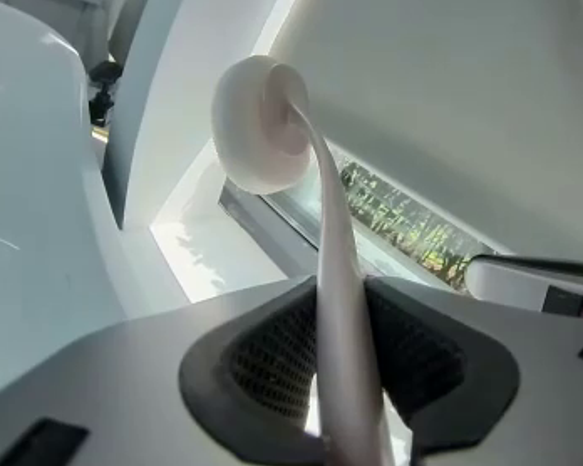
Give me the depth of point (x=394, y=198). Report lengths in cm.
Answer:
approximately 82.7cm
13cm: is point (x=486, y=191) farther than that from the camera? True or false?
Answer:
true
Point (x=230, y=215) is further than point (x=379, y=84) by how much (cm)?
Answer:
approximately 38.6cm
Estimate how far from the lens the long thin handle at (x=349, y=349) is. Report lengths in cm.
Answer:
approximately 9.4cm
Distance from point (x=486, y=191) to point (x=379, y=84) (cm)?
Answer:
approximately 18.5cm
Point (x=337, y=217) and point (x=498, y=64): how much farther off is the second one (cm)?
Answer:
approximately 6.0cm
